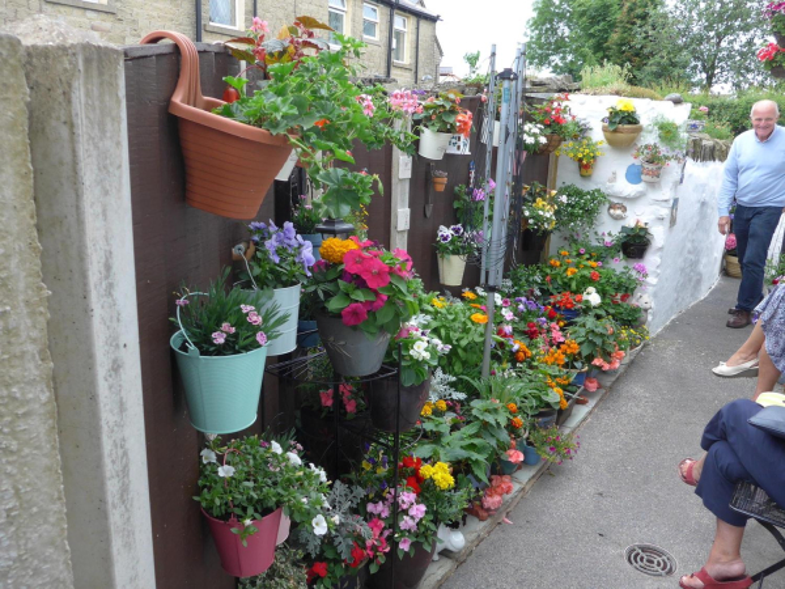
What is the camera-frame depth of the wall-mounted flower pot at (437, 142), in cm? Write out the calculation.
Edge pixels: (419, 139), (448, 146)
True span across the view ~ 18.3 cm
Apparent span = sqrt((448 - 419)**2 + (146 - 139)**2) = 30 px
Focal length ~ 650 px
Depth = focal length * true span / apparent span = 650 * 18.3 / 30 = 396.5 cm
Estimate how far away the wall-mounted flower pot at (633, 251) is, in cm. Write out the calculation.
Edge pixels: (621, 246), (648, 247)
True span across the view ~ 25.3 cm
Apparent span = sqrt((648 - 621)**2 + (247 - 246)**2) = 27 px
Depth = focal length * true span / apparent span = 650 * 25.3 / 27 = 609.1 cm
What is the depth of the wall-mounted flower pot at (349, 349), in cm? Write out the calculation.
Edge pixels: (317, 323), (388, 345)
True span across the view ~ 26.9 cm
Apparent span = sqrt((388 - 317)**2 + (345 - 323)**2) = 74 px
Depth = focal length * true span / apparent span = 650 * 26.9 / 74 = 236.3 cm
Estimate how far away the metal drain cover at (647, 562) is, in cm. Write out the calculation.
Edge pixels: (624, 551), (676, 569)
True span across the view ~ 25.5 cm
Apparent span = sqrt((676 - 624)**2 + (569 - 551)**2) = 55 px
Depth = focal length * true span / apparent span = 650 * 25.5 / 55 = 301.4 cm
